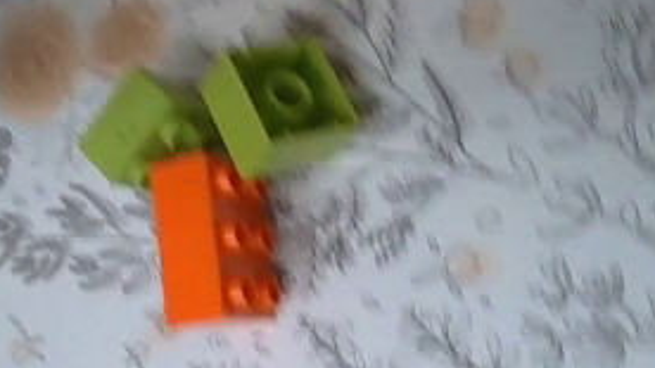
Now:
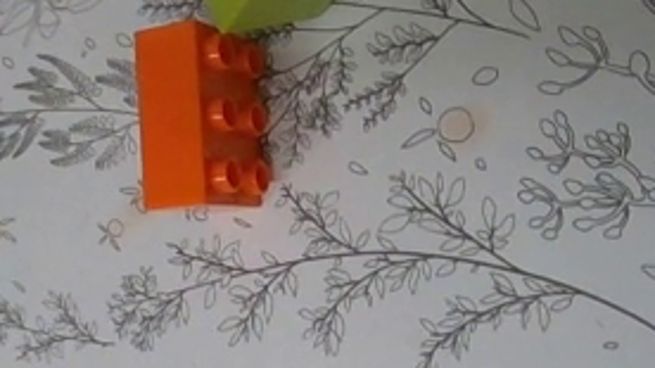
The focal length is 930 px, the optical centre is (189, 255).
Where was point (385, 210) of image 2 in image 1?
[397, 340]
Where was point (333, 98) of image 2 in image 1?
[346, 234]
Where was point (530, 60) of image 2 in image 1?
[529, 206]
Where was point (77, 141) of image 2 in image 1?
[104, 266]
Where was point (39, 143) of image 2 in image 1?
[68, 267]
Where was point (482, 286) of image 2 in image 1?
out of view
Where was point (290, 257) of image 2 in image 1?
out of view
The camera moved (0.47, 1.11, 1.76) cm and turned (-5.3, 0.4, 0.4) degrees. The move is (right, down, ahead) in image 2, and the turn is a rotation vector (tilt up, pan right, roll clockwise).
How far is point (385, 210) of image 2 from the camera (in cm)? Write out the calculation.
Same point in image 1: (397, 340)
Lens distortion: small
Corrected for the turn = (397, 340) rotated by (5.3, -0.4, -0.4) degrees = (390, 252)
Parallax in y = 252 − 210 = 42 px
Pixels from centre = 252 − 255 = -3 px
Depth = (focal length × move down − pixels from centre × move ahead) / parallax = (930 × 1.11 − (-3) × 1.76) / 42 = (1032.3 − (-5.28)) / 42 = 1037.58 / 42 = 24.7 cm
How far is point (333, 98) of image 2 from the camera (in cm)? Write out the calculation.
Same point in image 1: (346, 234)
Lens distortion: small
Corrected for the turn = (346, 234) rotated by (5.3, -0.4, -0.4) degrees = (340, 146)
Parallax in y = 146 − 98 = 48 px
Pixels from centre = 146 − 255 = -109 px
Depth = (focal length × move down − pixels from centre × move ahead) / parallax = (930 × 1.11 − (-109) × 1.76) / 48 = (1032.3 − (-191.84)) / 48 = 1224.14 / 48 = 25.5 cm
